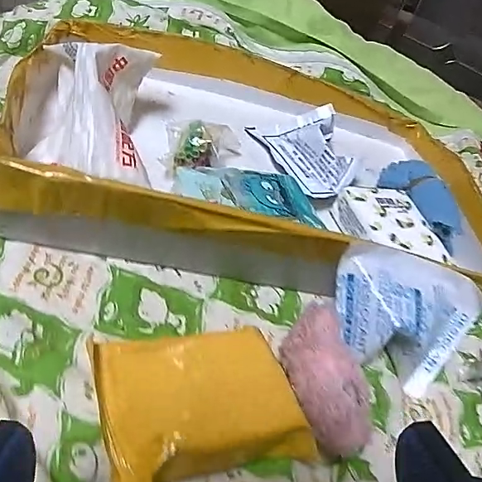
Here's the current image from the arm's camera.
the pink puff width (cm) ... 2.6
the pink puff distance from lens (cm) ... 18.5
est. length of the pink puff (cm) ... 5.7
